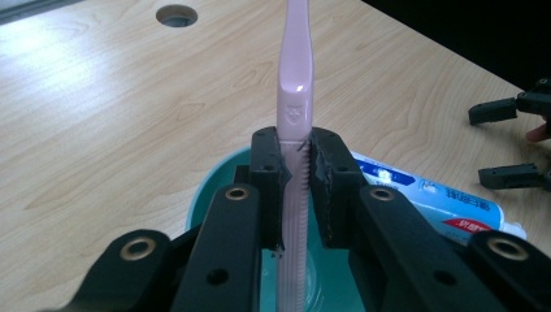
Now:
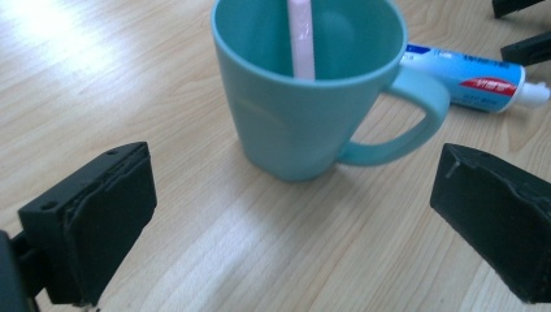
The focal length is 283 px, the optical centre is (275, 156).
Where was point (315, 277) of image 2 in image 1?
out of view
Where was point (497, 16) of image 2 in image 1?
[471, 123]
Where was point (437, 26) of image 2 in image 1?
[418, 132]
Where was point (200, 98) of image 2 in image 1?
[170, 218]
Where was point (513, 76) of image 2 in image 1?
[494, 218]
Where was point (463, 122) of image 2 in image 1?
hidden
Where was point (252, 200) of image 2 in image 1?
out of view
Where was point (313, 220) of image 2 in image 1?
out of view
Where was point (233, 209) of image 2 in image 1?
out of view
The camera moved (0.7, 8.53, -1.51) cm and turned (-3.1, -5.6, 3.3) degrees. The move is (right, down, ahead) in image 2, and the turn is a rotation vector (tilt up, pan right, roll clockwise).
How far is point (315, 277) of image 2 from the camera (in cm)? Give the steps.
In image 1: out of view, so can't triangulate
Estimated depth ≈ 16.5 cm
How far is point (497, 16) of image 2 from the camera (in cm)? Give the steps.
In image 1: (471, 123)
Lens distortion: small
Corrected for the turn = (471, 123) rotated by (3.1, 5.6, -3.3) degrees = (514, 91)
Disparity in y = 91 - 16 = 75 px
Pixels from centre = 91 - 156 = -65 px
Depth = (focal length · move down - pixels from centre · move ahead) / disparity = (283 · 8.53 - (-65) · (-1.51)) / 75 = (2413.99 - 98.15) / 75 = 2315.84 / 75 = 30.9 cm
